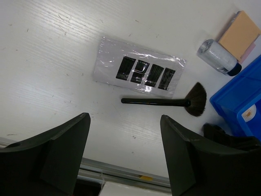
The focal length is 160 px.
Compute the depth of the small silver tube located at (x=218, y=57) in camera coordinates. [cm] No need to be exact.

30 centimetres

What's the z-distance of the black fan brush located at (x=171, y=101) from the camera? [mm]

337 millimetres

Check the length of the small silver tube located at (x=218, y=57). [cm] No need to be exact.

9 centimetres

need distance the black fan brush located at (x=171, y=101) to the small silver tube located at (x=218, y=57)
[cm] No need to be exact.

12 centimetres

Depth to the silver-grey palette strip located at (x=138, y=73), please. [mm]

309 millimetres

